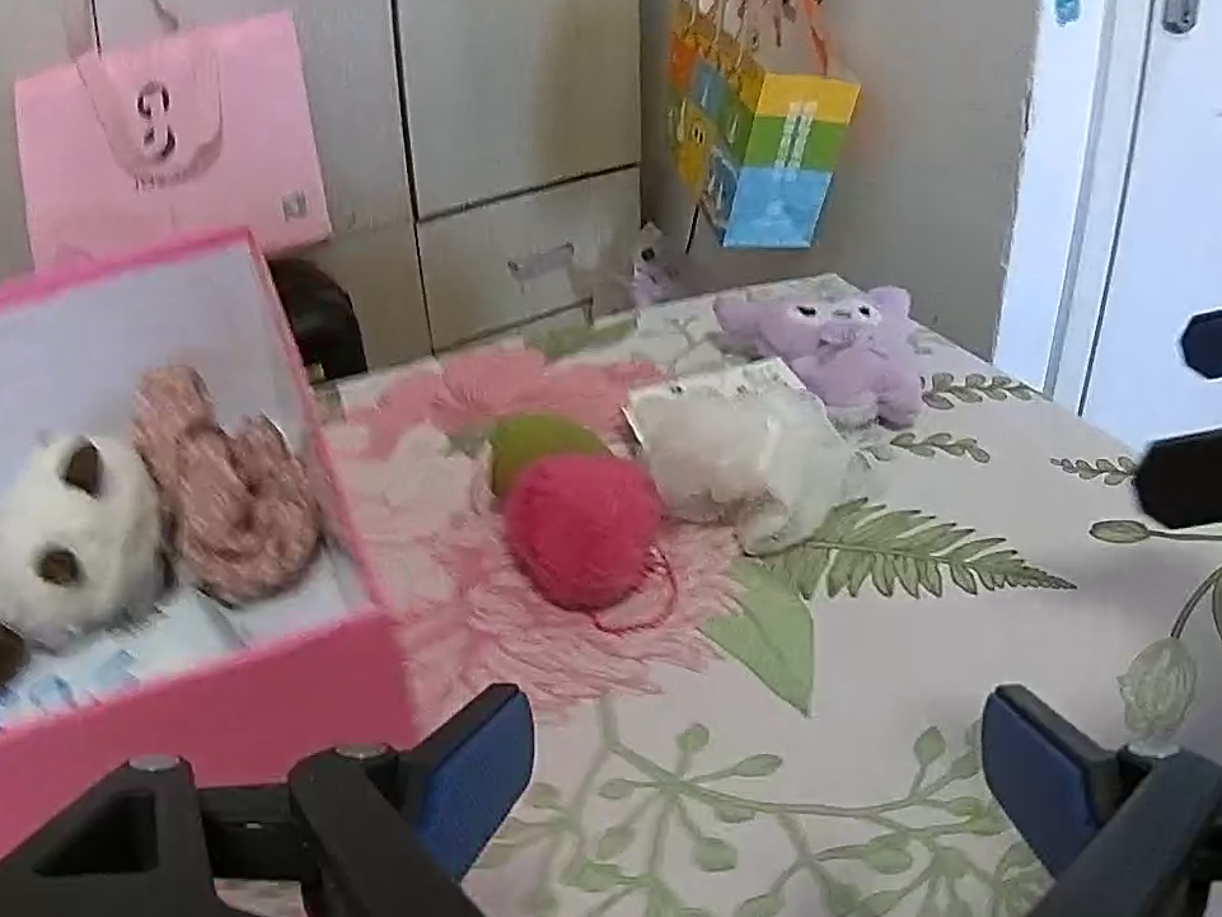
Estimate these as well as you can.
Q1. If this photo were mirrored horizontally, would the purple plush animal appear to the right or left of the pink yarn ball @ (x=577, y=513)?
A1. Left.

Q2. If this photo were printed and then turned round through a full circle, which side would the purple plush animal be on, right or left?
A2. Right.

